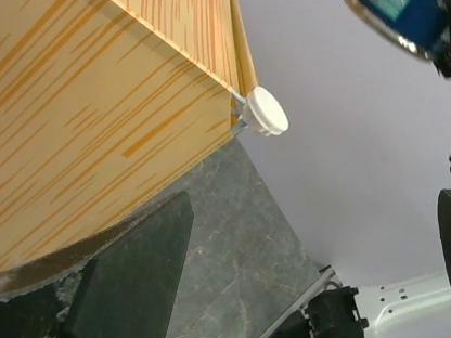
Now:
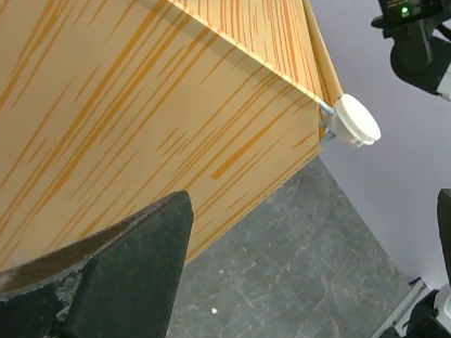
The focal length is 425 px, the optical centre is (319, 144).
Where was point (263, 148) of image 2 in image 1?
[176, 131]
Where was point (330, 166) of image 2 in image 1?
[251, 153]
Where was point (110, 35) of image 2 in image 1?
[22, 7]
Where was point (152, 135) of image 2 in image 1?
[62, 110]
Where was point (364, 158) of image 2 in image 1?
[285, 148]
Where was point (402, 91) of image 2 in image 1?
[326, 86]
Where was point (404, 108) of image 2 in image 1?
[327, 103]
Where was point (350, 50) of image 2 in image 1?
[280, 41]
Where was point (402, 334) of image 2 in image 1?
[307, 316]
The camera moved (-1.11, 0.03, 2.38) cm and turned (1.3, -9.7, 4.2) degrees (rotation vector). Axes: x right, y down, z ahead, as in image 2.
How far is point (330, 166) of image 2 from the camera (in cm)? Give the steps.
In image 1: (251, 153)
Lens distortion: small
Corrected for the turn = (251, 153) rotated by (-1.3, 9.7, -4.2) degrees = (325, 165)
Parallax in x = 325 − 330 = -5 px, too small to triangulate
Estimated depth ≈ 97.9 cm
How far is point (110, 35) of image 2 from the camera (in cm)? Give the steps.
In image 1: (22, 7)
Lens distortion: small
Corrected for the turn = (22, 7) rotated by (-1.3, 9.7, -4.2) degrees = (112, 47)
Parallax in y = 47 − 35 = 12 px
Pixels from centre = 47 − 144 = -97 px
Depth = (focal length × move down − pixels from centre × move ahead) / parallax = (425 × 0.03 − (-97) × 2.38) / 12 = (12.75 − (-230.86)) / 12 = 243.61 / 12 = 20.3 cm
